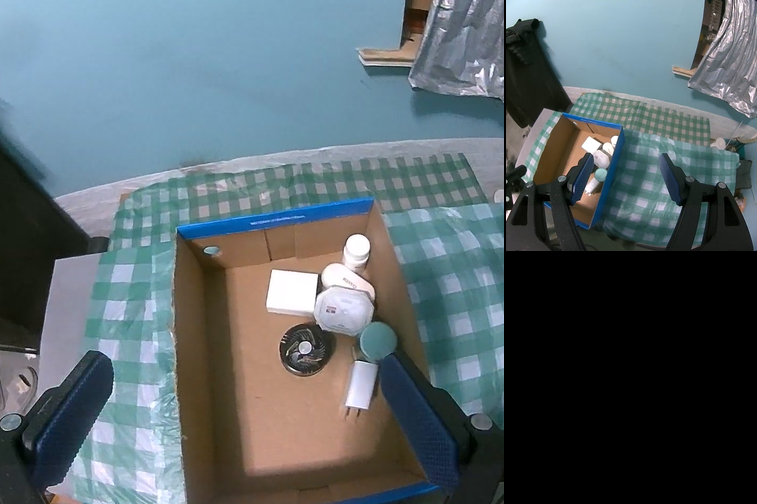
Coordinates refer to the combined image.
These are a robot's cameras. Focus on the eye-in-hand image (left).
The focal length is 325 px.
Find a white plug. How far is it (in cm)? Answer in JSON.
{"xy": [360, 385], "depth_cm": 29.9}
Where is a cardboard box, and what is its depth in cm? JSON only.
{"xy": [205, 379], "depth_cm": 35.7}
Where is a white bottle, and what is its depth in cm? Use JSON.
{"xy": [355, 249], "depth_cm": 35.9}
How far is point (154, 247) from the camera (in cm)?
47.4
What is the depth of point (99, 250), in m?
1.157
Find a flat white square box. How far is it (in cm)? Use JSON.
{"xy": [292, 292], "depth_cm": 37.8}
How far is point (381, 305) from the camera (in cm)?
35.1
